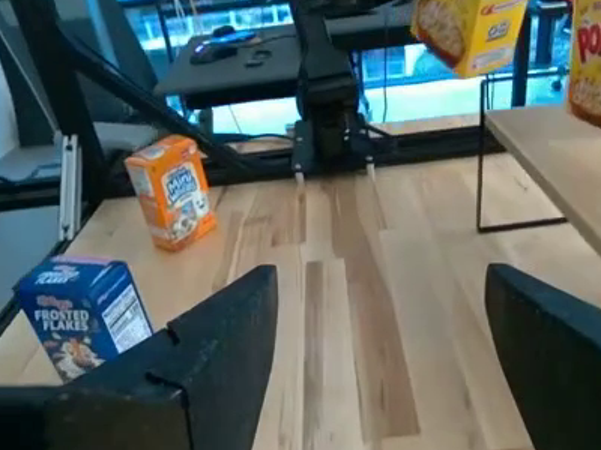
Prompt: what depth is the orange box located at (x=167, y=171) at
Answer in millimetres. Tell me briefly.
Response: Looks like 566 millimetres.

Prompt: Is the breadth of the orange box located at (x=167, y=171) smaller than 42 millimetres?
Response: no

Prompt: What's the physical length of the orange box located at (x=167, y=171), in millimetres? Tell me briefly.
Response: About 131 millimetres.

